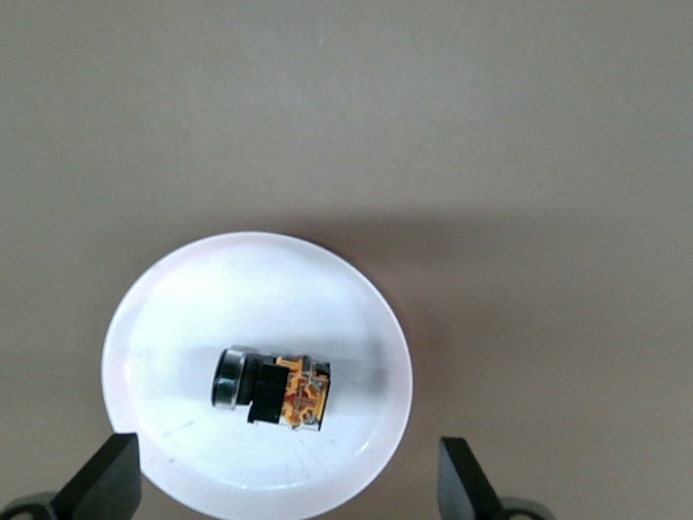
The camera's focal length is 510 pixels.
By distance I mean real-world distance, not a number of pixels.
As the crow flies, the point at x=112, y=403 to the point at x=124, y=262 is 86 millimetres.
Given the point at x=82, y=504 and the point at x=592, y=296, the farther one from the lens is the point at x=592, y=296.
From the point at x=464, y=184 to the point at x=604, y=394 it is 159 millimetres.
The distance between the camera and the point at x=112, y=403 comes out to 303 millimetres.
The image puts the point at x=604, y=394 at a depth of 321 millimetres.
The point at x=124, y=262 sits 307 millimetres from the camera.
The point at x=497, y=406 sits 323 millimetres from the camera.
